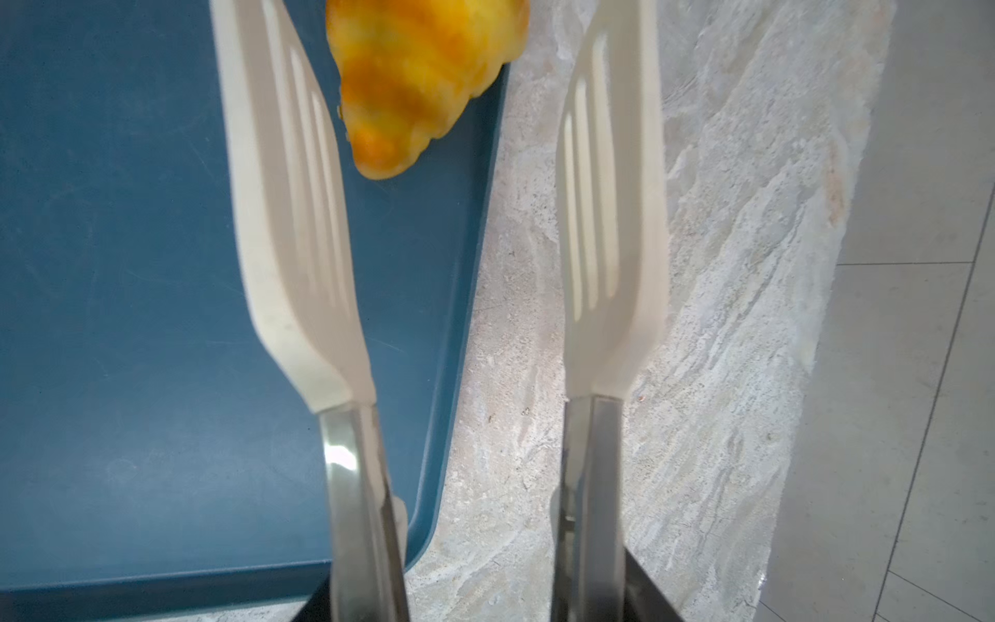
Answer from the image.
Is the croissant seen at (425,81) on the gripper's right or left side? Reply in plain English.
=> Horizontally, the croissant seen at (425,81) is offset from the gripper to the left.
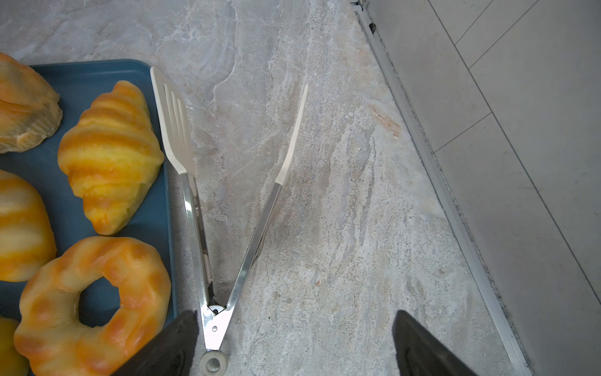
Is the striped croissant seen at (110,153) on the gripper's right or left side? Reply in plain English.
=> Horizontally, the striped croissant seen at (110,153) is offset from the gripper to the left.
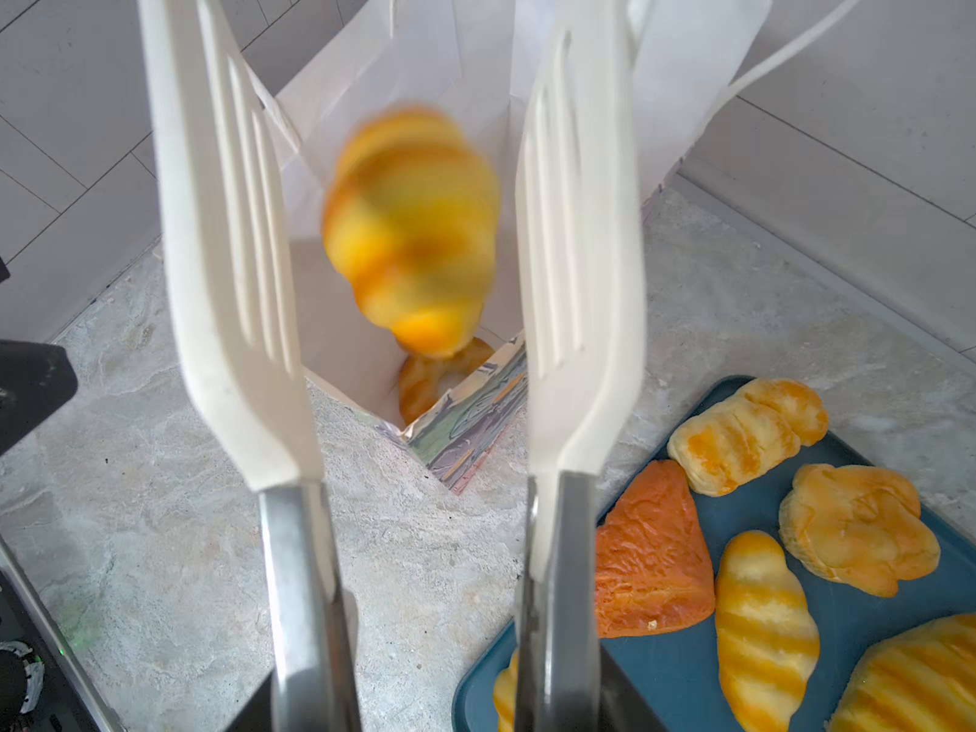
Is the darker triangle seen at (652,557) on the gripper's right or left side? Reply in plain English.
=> Horizontally, the darker triangle seen at (652,557) is offset from the gripper to the right.
